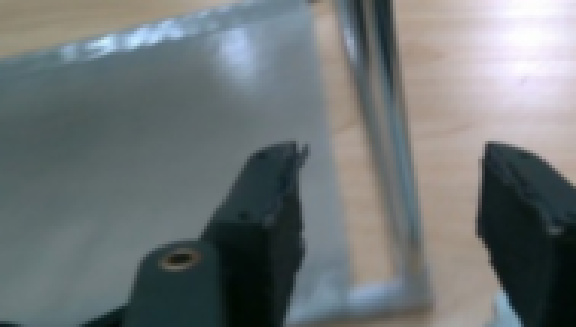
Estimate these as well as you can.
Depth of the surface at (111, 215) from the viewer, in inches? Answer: 10.5
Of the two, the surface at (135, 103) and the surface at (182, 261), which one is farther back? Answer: surface at (135, 103)
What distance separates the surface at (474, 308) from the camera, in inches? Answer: 7.0
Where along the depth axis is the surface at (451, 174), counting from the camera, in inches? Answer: 8.8
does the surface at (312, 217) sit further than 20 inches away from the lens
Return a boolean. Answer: False
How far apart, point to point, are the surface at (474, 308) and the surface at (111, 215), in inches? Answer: 7.6
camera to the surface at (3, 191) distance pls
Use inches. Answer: 12.0
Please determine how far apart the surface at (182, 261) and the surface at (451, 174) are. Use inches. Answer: 7.0
